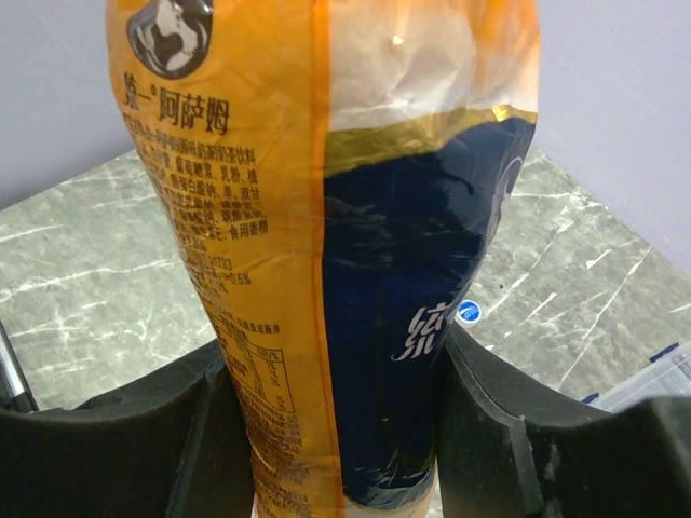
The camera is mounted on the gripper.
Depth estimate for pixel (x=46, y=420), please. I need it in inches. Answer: 1.8in
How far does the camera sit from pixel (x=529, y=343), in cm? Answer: 53.7cm
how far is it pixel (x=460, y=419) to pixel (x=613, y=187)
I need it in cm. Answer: 63.8cm
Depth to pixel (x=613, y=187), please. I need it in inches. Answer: 24.0in
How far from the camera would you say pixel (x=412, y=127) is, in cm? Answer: 6.1cm
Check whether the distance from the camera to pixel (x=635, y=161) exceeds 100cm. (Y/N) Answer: N
